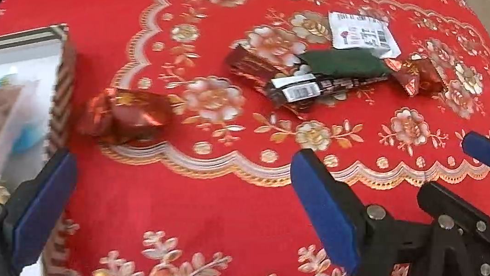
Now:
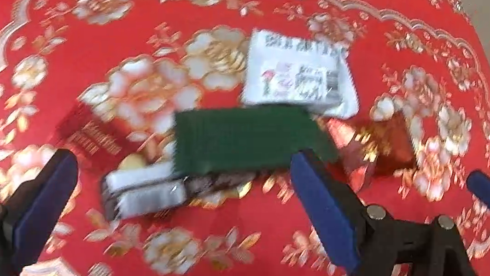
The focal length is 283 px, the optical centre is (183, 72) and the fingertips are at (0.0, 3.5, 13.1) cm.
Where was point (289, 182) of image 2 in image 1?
[370, 94]
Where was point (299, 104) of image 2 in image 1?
[366, 48]
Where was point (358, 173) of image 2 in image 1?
[410, 85]
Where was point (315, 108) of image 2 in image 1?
[375, 51]
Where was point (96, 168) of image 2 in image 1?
[259, 81]
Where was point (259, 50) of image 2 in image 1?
[335, 22]
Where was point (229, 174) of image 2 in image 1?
[339, 80]
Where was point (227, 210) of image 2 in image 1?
[339, 109]
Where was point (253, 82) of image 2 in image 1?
[336, 38]
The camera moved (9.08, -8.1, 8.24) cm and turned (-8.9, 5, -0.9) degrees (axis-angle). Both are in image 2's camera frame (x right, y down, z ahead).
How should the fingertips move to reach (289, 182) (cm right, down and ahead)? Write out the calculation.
In image 1: (370, 94)
Lens distortion: large, but it has little effect on this depth
Corrected for the turn = (370, 94) rotated by (8.9, -5, 0.9) degrees = (336, 53)
Disparity in y = 53 - 182 = -129 px
Pixels from centre = 53 - 72 = -19 px
Depth = (focal length * move down - pixels from centre * move ahead) / disparity = (283 * (-8.1) - (-19) * 8.24) / (-129) = (-2292.3 - (-156.56)) / (-129) = -2135.74 / (-129) = 16.6 cm
Right of the camera ~ 6.9 cm
Down from the camera ~ 7.1 cm
From the fingertips = (right, down, depth) - fingertips = (6.9, 7.1, 16.6) - (0.0, 3.5, 13.1) = (6.9, 3.6, 3.5) cm
Between the fingers? no
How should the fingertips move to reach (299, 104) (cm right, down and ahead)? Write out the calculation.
In image 1: (366, 48)
Lens distortion: too large to triangulate
Depth by eye ~ 17.2 cm
Right of the camera ~ 7.5 cm
Down from the camera ~ 2.1 cm
From the fingertips = (right, down, depth) - fingertips = (7.5, 2.1, 17.2) - (0.0, 3.5, 13.1) = (7.5, -1.4, 4.1) cm
Between the fingers? no
